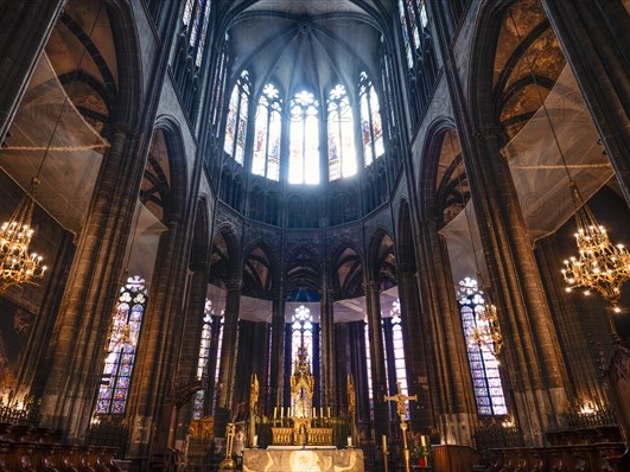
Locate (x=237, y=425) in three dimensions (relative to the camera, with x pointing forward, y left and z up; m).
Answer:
(18.49, 3.35, -8.20)

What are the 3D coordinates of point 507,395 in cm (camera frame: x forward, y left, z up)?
(2226, -987, -820)

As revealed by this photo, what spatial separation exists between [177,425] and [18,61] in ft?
47.1

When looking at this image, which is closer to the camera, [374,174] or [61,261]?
[61,261]

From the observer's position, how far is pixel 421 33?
1885 cm

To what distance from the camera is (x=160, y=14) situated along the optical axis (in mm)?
15387

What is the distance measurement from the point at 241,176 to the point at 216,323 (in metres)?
10.1

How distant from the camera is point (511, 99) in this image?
16701mm

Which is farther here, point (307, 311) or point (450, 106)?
point (307, 311)

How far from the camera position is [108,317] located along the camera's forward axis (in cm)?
1097

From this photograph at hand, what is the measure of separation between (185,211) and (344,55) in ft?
62.2

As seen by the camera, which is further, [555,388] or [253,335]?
[253,335]

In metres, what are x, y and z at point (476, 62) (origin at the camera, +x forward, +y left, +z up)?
(13.54, -5.05, 5.44)

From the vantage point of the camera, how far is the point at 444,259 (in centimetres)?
1746

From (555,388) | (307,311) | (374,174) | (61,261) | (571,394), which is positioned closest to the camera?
(555,388)

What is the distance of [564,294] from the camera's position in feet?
56.4

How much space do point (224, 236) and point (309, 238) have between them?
5.28 metres

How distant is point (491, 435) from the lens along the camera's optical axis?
13.3m

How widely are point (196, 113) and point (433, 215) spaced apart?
37.9 ft

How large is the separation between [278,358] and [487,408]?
36.9 feet

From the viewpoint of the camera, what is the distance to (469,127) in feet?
44.2

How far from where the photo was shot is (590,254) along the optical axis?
34.5ft

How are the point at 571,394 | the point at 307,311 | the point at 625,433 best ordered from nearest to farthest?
1. the point at 625,433
2. the point at 571,394
3. the point at 307,311
